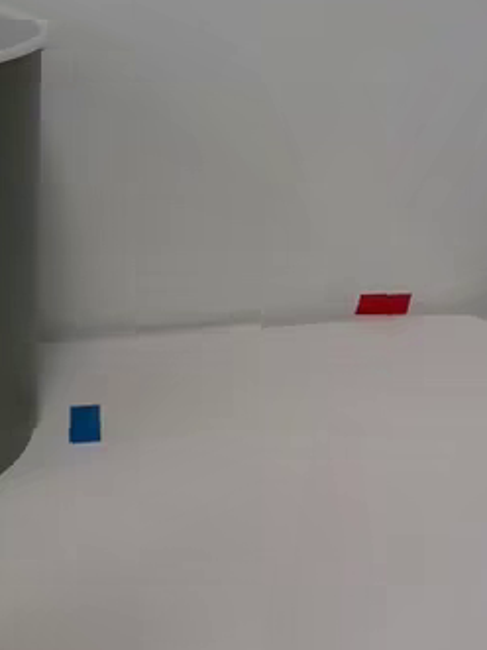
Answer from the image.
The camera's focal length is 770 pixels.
<question>What's the camera's distance to the spot at (54,472)? Tell me briefly.</question>
<answer>About 436 millimetres from the camera.</answer>
<question>am i right that the spot at (281,326) is further from camera than the spot at (42,501)
(yes/no)</question>
<answer>yes</answer>
<question>please estimate depth for the spot at (220,578)
Tell me briefly.</question>
<answer>Estimated at 378 millimetres.</answer>
<question>Depth reading at the spot at (144,346)? Answer in a sentence.</question>
<answer>That's 562 millimetres.</answer>
<question>Depth of the spot at (360,415) from the viewer? Tell me briefly.</question>
<answer>Somewhere near 504 millimetres.</answer>
<question>How far away from the viewer does the spot at (427,193) sit? Answer in a sentence.</question>
<answer>That's 569 millimetres.</answer>
